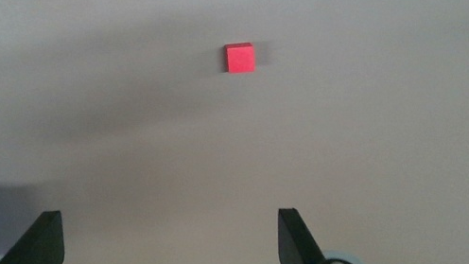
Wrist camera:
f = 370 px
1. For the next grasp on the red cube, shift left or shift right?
It's right for the red cube.
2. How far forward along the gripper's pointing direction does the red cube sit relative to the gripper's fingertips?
Approx. 342 mm.
